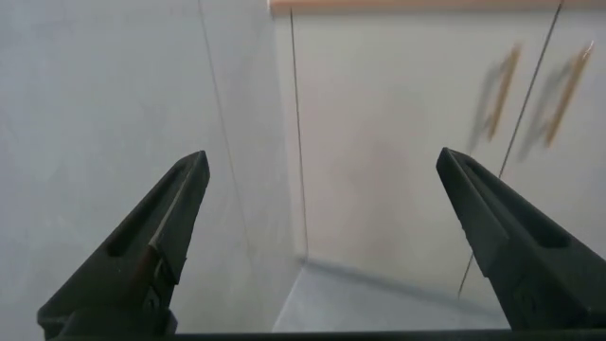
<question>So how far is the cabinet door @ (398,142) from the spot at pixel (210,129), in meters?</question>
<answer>~0.354 m</answer>
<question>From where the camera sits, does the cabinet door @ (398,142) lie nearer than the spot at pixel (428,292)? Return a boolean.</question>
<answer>True</answer>
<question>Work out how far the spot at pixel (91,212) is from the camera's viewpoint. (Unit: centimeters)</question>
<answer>Somewhere near 33.6 cm.</answer>
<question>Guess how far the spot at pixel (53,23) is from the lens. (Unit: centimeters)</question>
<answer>The camera is 27.9 cm from the spot at pixel (53,23).</answer>
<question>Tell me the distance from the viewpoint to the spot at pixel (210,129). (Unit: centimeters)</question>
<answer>Close to 48.0 cm.</answer>
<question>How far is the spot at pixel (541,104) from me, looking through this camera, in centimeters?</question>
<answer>Roughly 49.7 cm from the viewpoint.</answer>
